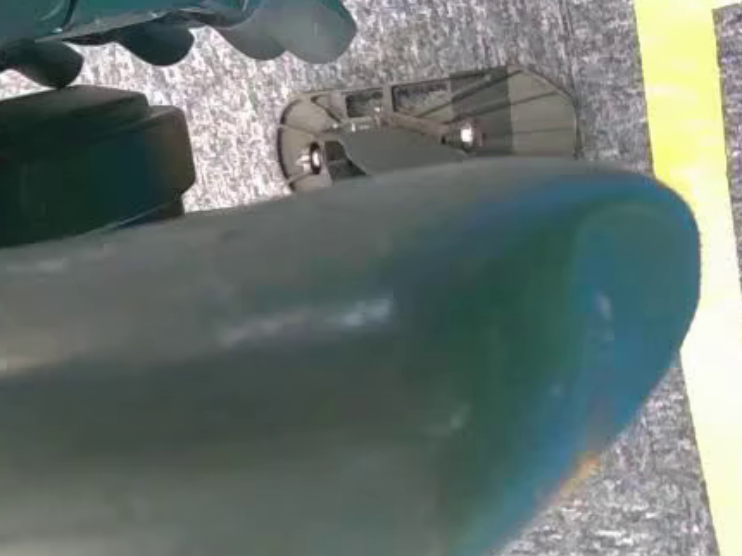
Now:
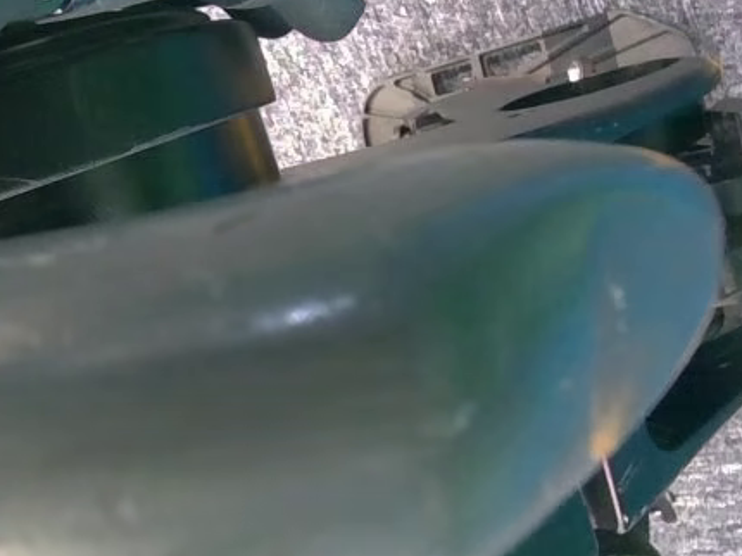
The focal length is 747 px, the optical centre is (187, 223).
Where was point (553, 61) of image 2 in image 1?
[455, 103]
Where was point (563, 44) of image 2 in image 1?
[466, 88]
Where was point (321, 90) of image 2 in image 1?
[243, 94]
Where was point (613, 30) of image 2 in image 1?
[510, 83]
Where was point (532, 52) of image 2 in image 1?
[438, 91]
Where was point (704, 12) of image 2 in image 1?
[588, 80]
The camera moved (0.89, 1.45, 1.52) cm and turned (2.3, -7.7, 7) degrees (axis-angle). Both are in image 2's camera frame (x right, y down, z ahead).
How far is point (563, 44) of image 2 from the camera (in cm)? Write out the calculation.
In image 1: (466, 88)
Lens distortion: small
Without the rotation = (466, 88) rotated by (-2.3, 7.7, -7) degrees = (566, 71)
Shift in y = 71 - 44 = 27 px
Pixels from centre = 71 - 223 = -152 px
Depth = (focal length * move down - pixels from centre * move ahead) / shift = (747 * 1.45 - (-152) * 1.52) / 27 = (1083.15 - (-231.04)) / 27 = 1314.19 / 27 = 48.7 cm
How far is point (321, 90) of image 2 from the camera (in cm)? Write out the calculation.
In image 1: (243, 94)
Lens distortion: small
Without the rotation = (243, 94) rotated by (-2.3, 7.7, -7) degrees = (330, 111)
Shift in y = 111 - 90 = 21 px
Pixels from centre = 111 - 223 = -112 px
Depth = (focal length * move down - pixels from centre * move ahead) / shift = (747 * 1.45 - (-112) * 1.52) / 21 = (1083.15 - (-170.24)) / 21 = 1253.39 / 21 = 59.7 cm
